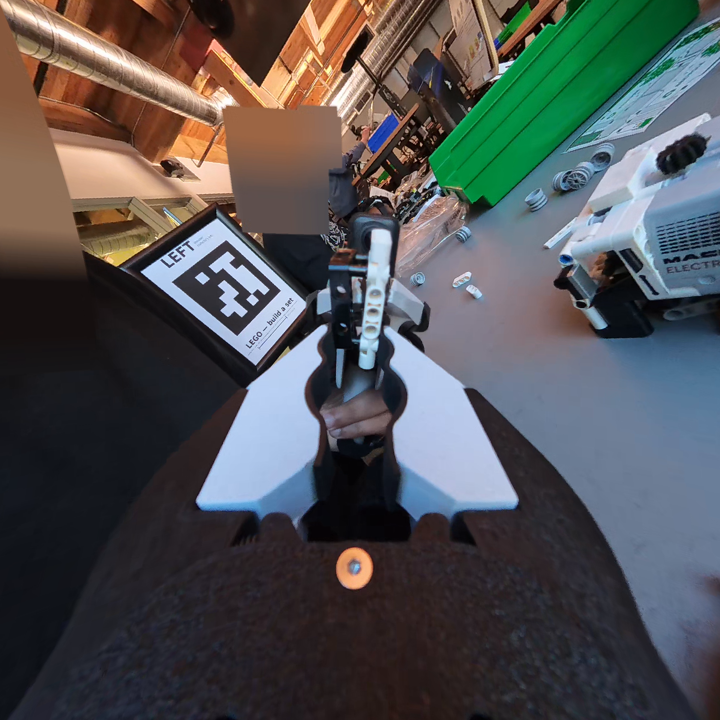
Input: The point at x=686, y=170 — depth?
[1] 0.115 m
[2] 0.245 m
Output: [1] 0.115 m
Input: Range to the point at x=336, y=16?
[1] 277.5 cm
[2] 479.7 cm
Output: [2] 479.7 cm
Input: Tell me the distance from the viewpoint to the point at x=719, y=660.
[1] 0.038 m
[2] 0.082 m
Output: [2] 0.082 m
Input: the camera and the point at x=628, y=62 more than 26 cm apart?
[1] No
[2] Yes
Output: [2] Yes
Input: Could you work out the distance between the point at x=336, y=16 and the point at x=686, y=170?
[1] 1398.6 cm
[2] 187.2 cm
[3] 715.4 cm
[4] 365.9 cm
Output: [3] 715.4 cm
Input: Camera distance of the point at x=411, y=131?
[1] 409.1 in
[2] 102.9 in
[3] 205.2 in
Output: [2] 102.9 in
